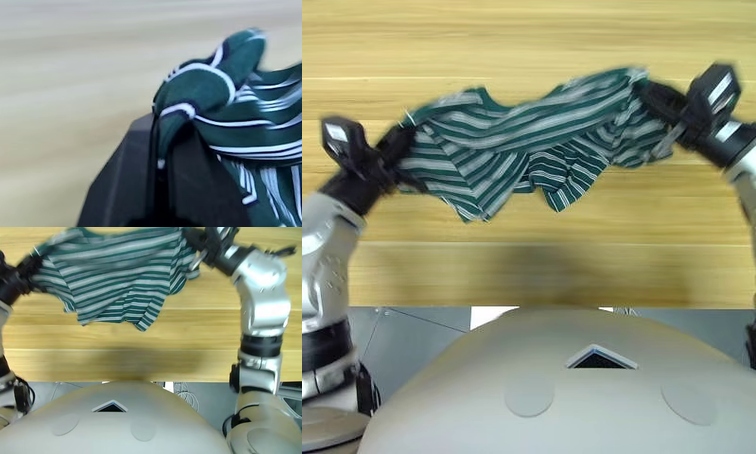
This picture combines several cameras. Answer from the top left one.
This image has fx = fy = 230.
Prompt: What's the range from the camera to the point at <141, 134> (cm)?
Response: Somewhere near 7.1 cm.

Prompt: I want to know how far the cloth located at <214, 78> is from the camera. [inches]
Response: Roughly 3.3 in from the viewpoint.

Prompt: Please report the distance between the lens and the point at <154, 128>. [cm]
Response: Approximately 7.3 cm.

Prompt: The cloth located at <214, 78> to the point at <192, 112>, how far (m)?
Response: Around 0.018 m, point to point.

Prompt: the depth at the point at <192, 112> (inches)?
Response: I'd estimate 2.9 in.

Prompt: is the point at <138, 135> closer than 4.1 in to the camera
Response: yes

